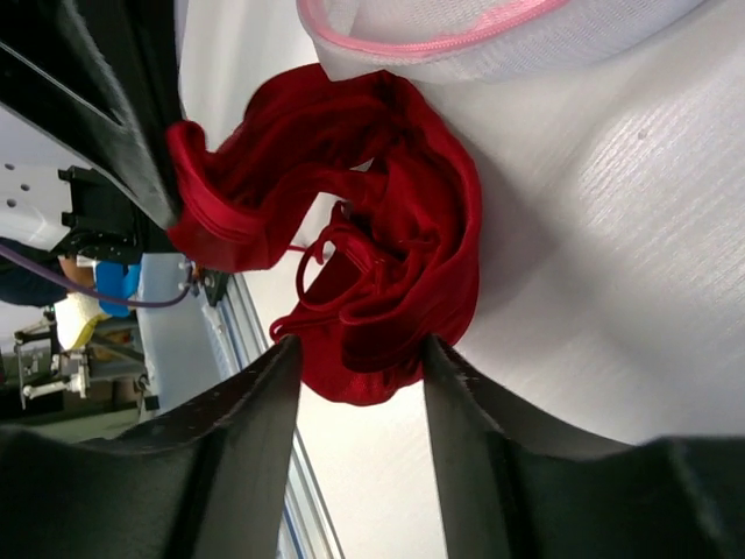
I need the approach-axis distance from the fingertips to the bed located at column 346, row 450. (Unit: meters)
No bed in view, so I can't say.
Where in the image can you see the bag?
column 466, row 35
